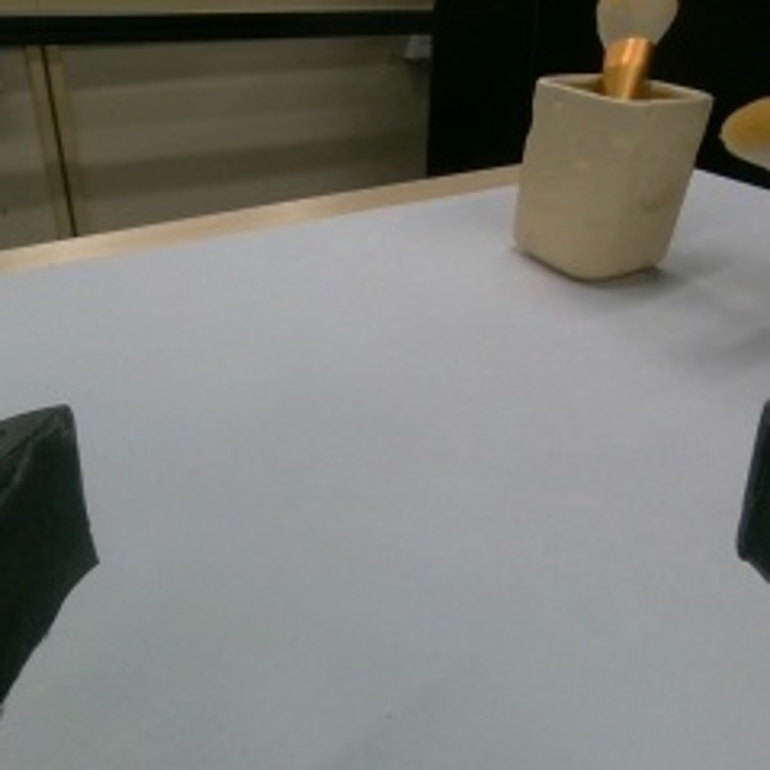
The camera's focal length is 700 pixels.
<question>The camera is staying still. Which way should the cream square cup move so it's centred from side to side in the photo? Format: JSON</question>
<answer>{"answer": "left"}</answer>
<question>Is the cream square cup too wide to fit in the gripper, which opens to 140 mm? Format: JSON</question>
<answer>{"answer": false}</answer>
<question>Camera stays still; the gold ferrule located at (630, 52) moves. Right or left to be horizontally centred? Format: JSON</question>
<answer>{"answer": "left"}</answer>
